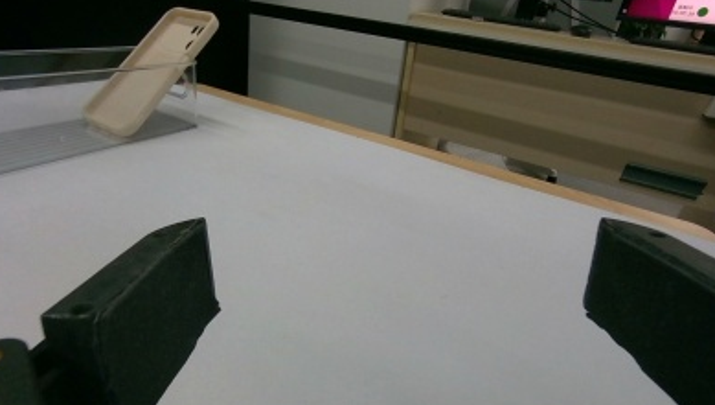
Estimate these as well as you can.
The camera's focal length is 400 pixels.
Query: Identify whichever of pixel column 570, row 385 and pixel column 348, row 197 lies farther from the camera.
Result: Pixel column 348, row 197
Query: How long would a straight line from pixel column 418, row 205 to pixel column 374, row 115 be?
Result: 1301 millimetres
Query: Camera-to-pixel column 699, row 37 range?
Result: 1359 millimetres
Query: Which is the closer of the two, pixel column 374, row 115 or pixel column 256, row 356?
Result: Pixel column 256, row 356
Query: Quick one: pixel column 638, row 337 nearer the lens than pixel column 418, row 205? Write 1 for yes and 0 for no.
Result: 1
